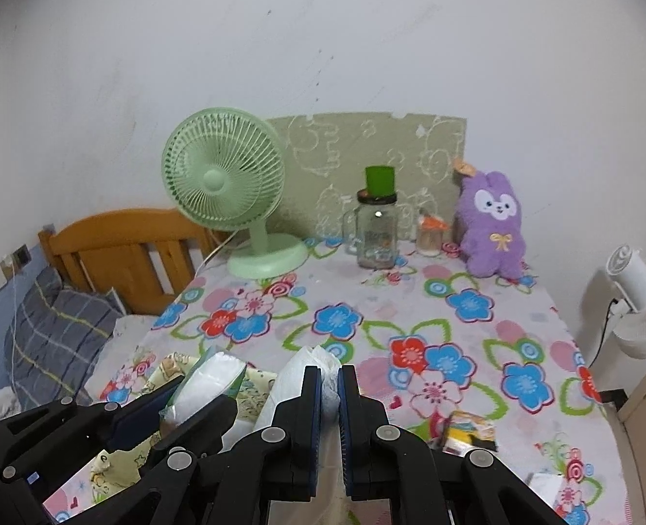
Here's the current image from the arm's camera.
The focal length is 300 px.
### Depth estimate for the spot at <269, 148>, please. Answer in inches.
16.6 in

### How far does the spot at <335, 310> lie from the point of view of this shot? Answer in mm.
459 mm

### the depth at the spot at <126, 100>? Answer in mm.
589 mm

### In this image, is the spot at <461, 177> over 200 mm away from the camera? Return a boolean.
True

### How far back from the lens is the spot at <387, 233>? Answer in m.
0.514 m

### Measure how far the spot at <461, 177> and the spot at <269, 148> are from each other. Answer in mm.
398 mm

